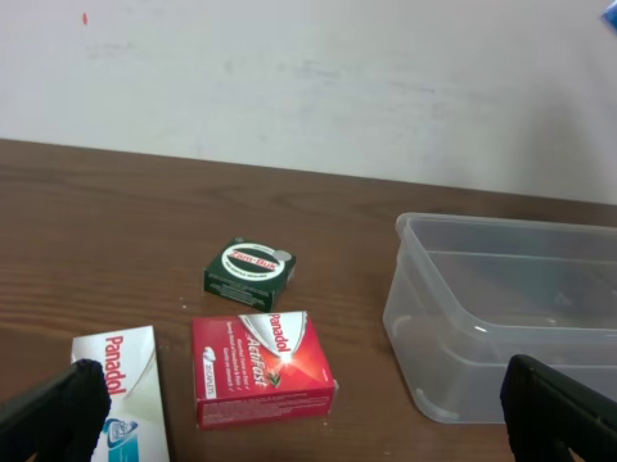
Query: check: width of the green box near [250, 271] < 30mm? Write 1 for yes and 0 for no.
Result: 0
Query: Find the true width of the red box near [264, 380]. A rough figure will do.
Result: 84mm
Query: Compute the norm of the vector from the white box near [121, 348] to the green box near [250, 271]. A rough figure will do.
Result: 125mm
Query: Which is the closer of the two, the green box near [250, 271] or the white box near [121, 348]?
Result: the white box
